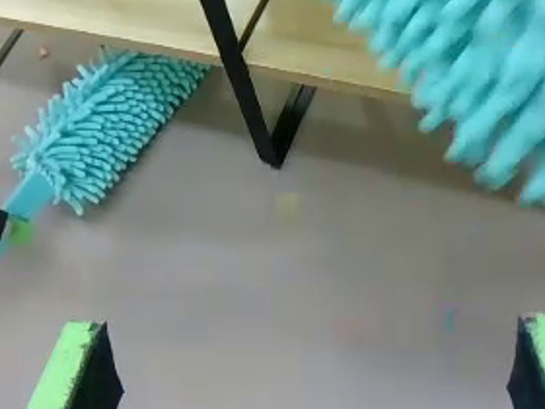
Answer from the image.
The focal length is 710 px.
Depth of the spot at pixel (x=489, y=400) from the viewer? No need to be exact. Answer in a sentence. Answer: The depth is 55 centimeters.
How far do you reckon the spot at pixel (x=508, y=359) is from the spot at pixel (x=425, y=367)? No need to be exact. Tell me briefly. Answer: About 7 centimeters.
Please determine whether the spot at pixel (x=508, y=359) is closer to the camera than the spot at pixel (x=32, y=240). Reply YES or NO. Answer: YES.
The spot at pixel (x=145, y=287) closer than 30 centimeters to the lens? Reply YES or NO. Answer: NO.
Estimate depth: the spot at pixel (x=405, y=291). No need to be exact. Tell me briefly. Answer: About 60 centimeters.
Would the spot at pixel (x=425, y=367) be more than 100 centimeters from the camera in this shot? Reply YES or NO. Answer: NO.
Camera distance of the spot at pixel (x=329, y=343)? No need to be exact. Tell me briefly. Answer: Approximately 60 centimeters.
